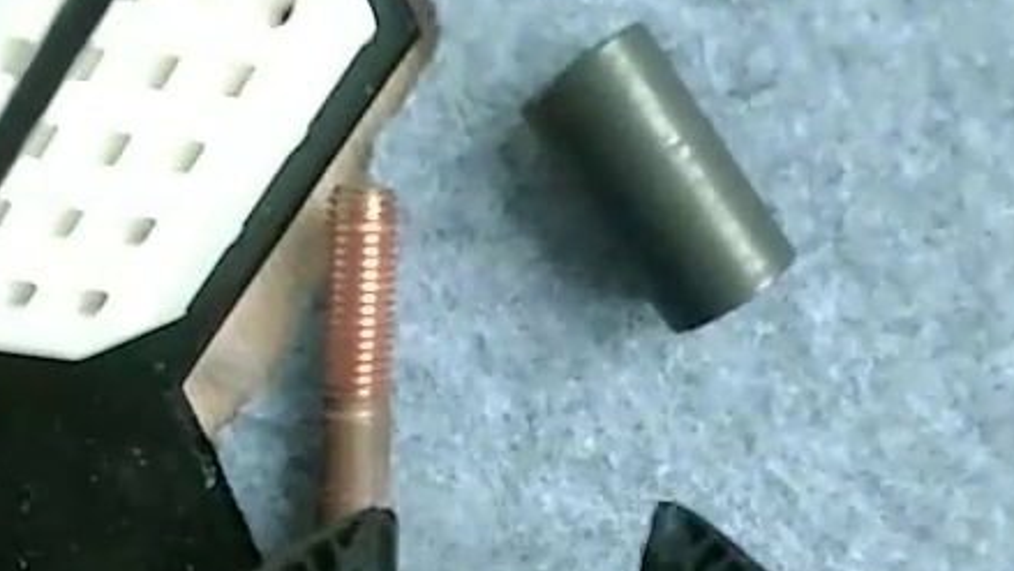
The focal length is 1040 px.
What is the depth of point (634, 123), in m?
0.119
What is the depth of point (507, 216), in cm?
13.7
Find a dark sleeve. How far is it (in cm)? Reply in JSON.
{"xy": [661, 179], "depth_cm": 12.0}
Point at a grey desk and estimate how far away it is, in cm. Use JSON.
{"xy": [941, 42], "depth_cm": 12.8}
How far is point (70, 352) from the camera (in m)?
0.132
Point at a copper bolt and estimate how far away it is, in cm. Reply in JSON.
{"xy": [356, 343], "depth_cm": 13.5}
